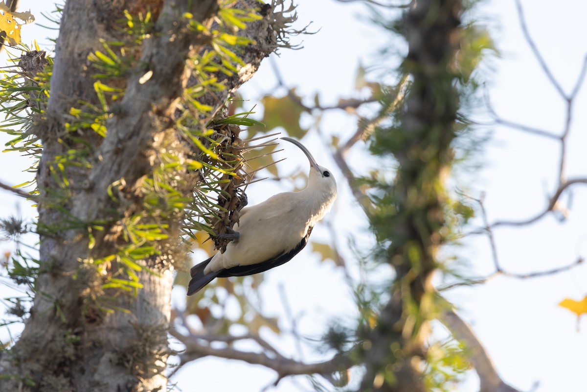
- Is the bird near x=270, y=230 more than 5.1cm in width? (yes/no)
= Yes.
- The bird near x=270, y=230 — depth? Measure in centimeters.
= 108.5
